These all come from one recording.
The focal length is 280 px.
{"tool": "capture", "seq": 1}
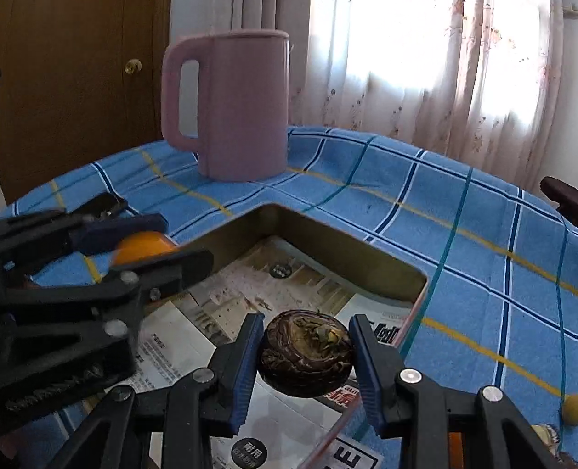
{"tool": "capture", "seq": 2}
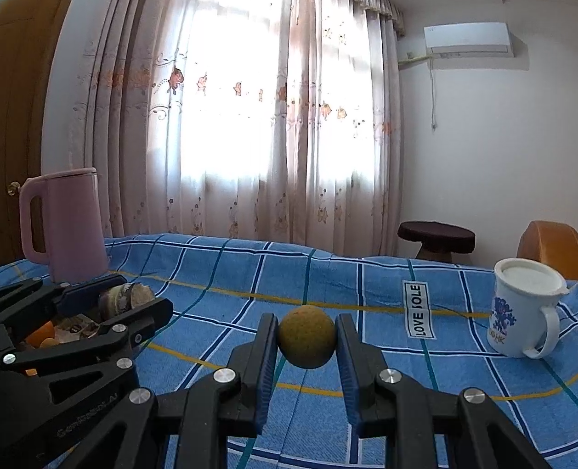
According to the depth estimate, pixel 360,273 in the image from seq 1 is 0.21 m from the camera.
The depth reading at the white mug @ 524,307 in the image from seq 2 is 0.21 m.
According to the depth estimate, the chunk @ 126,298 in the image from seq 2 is 0.15 m from the camera.
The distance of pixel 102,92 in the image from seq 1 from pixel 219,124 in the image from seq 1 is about 0.76 m.
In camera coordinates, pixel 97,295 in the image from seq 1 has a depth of 0.08 m.
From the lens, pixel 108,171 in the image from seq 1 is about 0.36 m away.
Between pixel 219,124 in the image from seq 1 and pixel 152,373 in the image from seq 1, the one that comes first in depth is pixel 152,373 in the image from seq 1.
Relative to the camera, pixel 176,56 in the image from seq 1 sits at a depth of 0.28 m.
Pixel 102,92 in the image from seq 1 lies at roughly 0.73 m from the camera.
